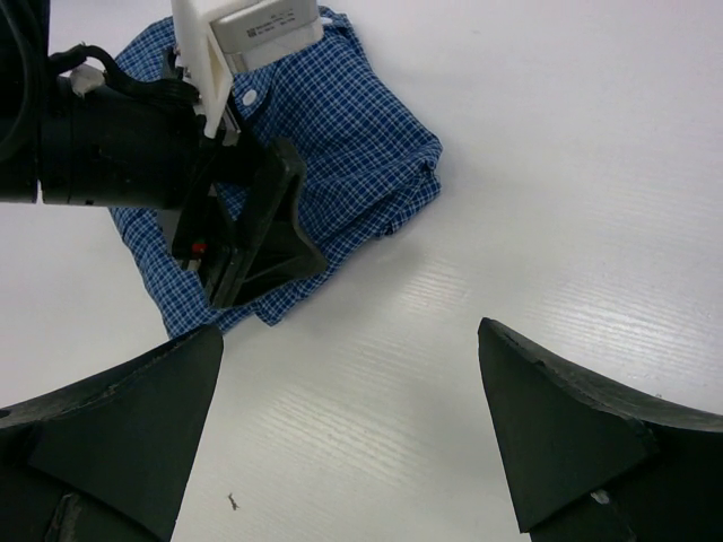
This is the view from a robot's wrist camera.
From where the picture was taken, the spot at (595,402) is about seventy-nine millimetres away.
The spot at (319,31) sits one hundred eighty-seven millimetres from the camera.
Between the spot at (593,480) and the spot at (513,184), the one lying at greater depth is the spot at (513,184).
